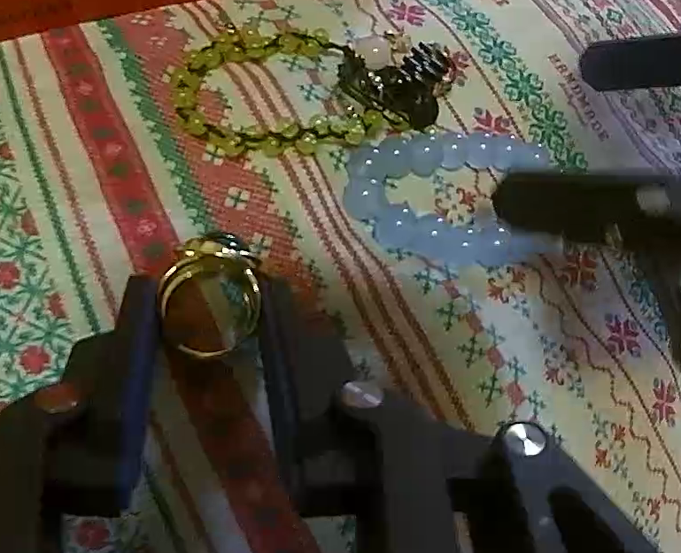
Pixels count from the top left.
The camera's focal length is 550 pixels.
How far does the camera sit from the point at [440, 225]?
15.9 cm
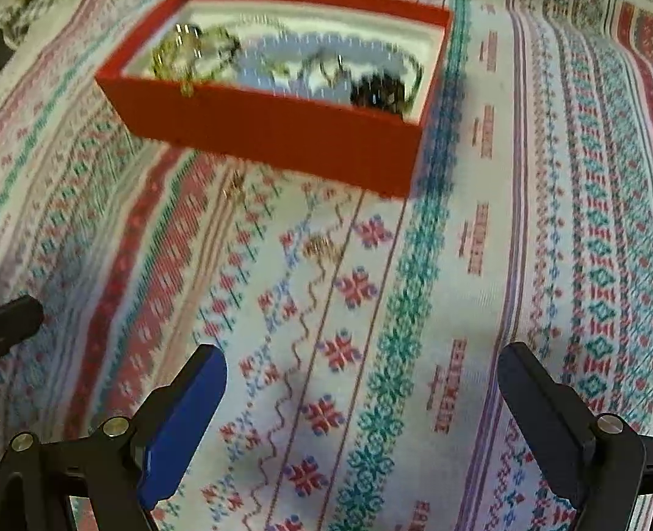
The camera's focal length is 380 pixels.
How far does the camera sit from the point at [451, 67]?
20.9 cm
